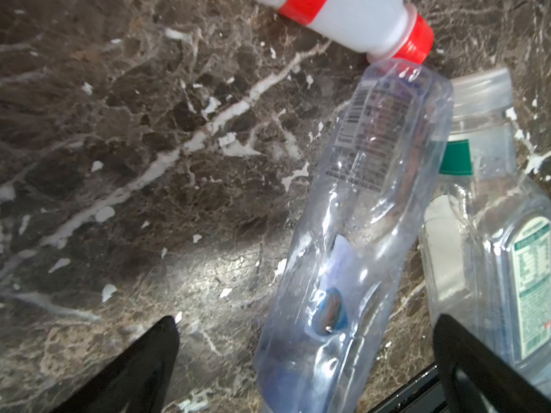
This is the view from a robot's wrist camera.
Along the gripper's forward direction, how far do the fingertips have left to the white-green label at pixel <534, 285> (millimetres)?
38
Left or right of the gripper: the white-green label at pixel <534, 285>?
right
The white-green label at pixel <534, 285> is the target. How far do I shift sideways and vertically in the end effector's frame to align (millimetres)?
right: 123, down: 21
